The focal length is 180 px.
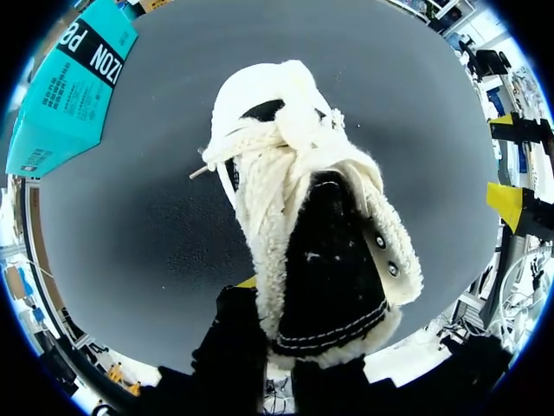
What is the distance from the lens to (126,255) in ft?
0.51

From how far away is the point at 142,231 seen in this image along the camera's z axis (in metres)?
0.16

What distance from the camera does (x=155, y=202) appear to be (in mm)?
156

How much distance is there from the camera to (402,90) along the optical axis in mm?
169

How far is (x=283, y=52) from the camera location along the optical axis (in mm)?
158

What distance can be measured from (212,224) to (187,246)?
3.6 centimetres

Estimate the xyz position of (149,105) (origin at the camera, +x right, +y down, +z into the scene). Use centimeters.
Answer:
(-15.2, -11.6, 15.1)

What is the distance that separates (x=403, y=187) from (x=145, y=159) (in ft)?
0.93

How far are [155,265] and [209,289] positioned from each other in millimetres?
67

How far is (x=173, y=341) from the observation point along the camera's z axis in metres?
0.16

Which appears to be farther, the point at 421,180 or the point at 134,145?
the point at 421,180

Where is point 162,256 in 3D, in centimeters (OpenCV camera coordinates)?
(-12.2, 5.5, 15.8)

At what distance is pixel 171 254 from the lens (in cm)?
15.9

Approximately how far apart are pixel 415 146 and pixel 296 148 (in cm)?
19.3

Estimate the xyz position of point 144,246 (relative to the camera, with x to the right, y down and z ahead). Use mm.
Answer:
(-147, 47, 157)

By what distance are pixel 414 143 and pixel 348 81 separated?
0.359 feet

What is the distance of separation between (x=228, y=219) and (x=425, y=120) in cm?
28.0

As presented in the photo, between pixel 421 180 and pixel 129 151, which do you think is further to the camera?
pixel 421 180

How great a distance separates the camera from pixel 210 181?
0.523 feet

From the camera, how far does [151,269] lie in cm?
15.8
